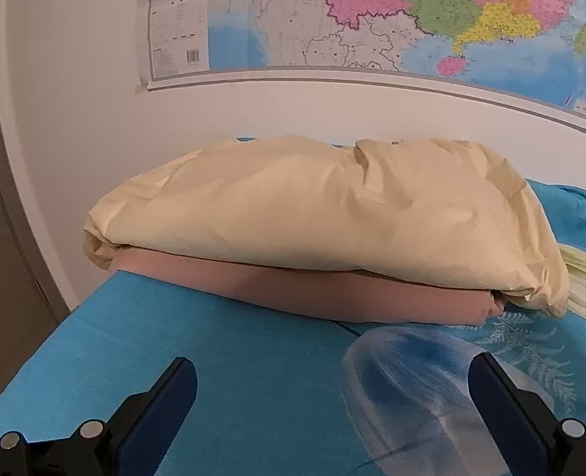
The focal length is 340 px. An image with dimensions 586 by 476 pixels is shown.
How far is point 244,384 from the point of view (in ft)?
0.63

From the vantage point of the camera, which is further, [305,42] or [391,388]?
[305,42]

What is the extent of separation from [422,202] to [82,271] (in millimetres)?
1134

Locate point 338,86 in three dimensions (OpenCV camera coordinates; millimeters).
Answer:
(58, -207, 423)

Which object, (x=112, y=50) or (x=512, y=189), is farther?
(x=112, y=50)

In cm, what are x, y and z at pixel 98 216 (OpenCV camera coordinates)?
(-21.2, -2.6, 32.2)

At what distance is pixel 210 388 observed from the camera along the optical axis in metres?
0.19

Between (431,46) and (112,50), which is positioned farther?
(112,50)

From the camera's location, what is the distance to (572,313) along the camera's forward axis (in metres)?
0.20

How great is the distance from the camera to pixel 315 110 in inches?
17.83

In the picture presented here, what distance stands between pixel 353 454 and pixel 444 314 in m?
0.10

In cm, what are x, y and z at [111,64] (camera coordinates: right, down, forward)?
(-38.2, -35.9, 55.5)

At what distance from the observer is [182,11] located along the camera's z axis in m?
0.45

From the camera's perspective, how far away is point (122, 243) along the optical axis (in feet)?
1.00

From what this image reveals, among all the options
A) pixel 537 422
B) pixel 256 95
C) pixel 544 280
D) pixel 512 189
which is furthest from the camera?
pixel 256 95

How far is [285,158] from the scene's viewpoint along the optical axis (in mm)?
243

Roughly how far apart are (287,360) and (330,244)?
0.08 metres

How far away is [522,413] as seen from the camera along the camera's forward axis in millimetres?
59

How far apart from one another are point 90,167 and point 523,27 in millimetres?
898

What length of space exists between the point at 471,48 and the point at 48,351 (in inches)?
21.23

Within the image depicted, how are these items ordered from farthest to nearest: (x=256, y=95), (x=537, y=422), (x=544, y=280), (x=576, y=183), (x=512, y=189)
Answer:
(x=256, y=95), (x=576, y=183), (x=512, y=189), (x=544, y=280), (x=537, y=422)

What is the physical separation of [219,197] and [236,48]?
33.2 cm

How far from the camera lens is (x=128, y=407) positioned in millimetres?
71
